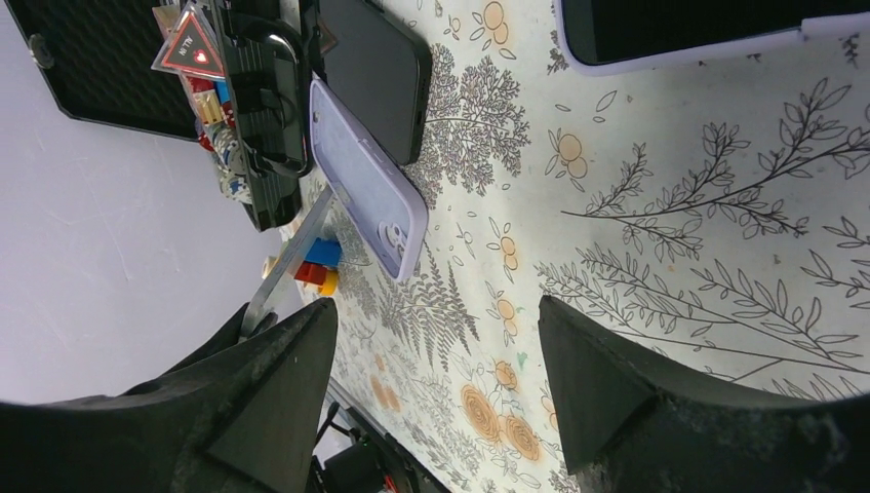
**Question:** How far are the fingers' ends from the black phone at pixel (374, 72)?
(a) 0.155m (b) 0.280m (c) 0.507m
**Answer:** (a)

